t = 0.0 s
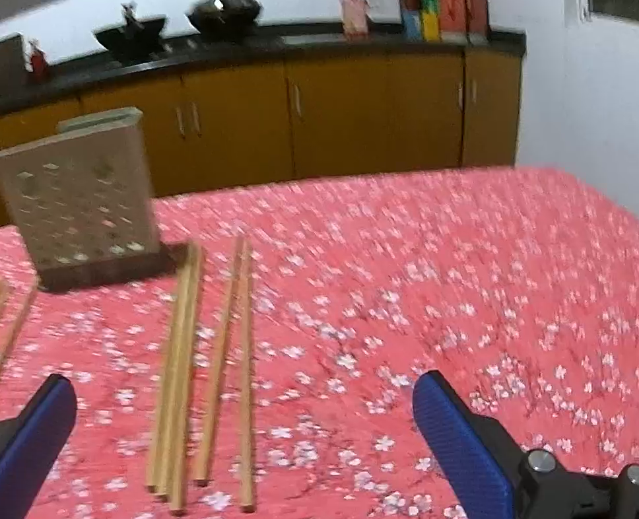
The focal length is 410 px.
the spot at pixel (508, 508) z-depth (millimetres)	63
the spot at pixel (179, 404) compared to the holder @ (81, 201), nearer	spot at pixel (179, 404)
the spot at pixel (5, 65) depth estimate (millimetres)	1354
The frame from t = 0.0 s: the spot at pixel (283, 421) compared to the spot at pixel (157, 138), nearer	spot at pixel (283, 421)
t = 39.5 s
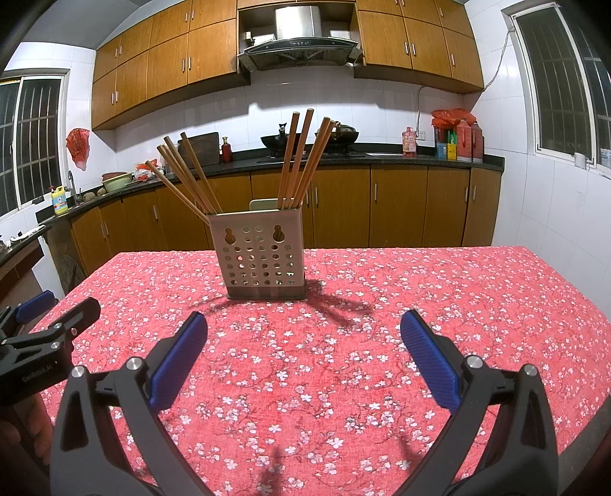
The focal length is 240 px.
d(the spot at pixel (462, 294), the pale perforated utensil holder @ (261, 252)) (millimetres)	336
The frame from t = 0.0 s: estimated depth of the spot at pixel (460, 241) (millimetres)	398
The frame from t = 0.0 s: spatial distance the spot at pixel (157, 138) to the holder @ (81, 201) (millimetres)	1190
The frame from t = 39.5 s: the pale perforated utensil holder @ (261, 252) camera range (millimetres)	327
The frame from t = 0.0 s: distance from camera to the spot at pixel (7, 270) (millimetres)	353
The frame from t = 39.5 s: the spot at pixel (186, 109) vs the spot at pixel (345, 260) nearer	spot at pixel (345, 260)
